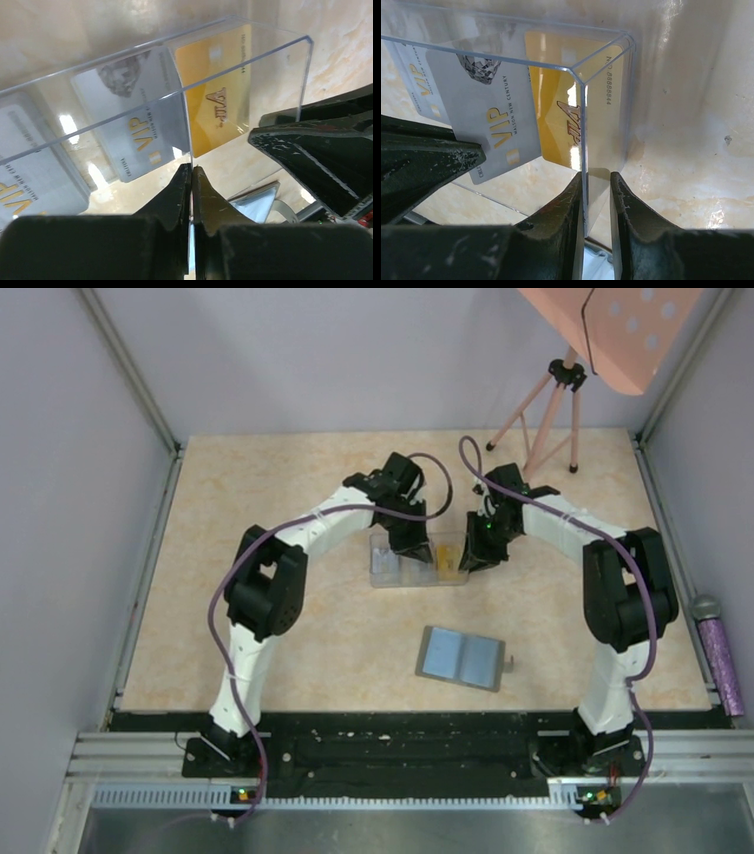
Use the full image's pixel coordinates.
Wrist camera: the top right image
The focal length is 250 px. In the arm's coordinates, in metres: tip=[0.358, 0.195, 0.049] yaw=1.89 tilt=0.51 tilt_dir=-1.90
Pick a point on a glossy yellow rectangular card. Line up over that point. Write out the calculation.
Glossy yellow rectangular card: at (558, 99)
Spot straight below the gripper: (609, 161)
Gap right in the picture ~ -0.029 m
Gap up in the picture ~ 0.040 m
Picture right, in the arm's axes = (cos(yaw), sin(yaw)) = (cos(1.89), sin(1.89)) = (-0.314, 0.949)
Picture up, in the arm's axes = (-sin(yaw), cos(yaw)) = (-0.949, -0.314)
Move = gap right * picture right + gap up * picture up = -0.029 * (-0.314, 0.949) + 0.040 * (-0.949, -0.314) = (-0.029, -0.040) m
Goal = tip + move = (0.358, 0.195) + (-0.029, -0.040) = (0.329, 0.155) m
Length of the move = sqrt((-0.029)**2 + (-0.040)**2) = 0.049 m
Lined up before the move (within 0.02 m)? 0.049 >= 0.02, so no
